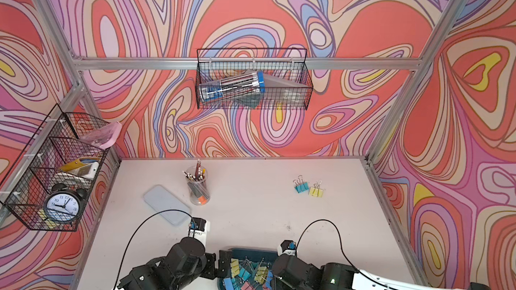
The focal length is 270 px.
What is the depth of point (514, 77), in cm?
63.1
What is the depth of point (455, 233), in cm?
79.3
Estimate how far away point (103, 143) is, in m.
0.79
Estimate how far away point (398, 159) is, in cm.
107.7
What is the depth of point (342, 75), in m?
0.97
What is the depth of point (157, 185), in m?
1.11
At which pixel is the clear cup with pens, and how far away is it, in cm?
(196, 178), 94.8 cm
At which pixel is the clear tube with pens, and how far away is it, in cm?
(248, 84), 79.7 cm
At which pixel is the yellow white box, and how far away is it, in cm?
(88, 167), 75.6 cm
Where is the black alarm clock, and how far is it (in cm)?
(63, 206), 68.7 cm
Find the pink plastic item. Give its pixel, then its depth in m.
(104, 137), 0.786 m
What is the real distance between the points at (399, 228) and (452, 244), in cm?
23.6
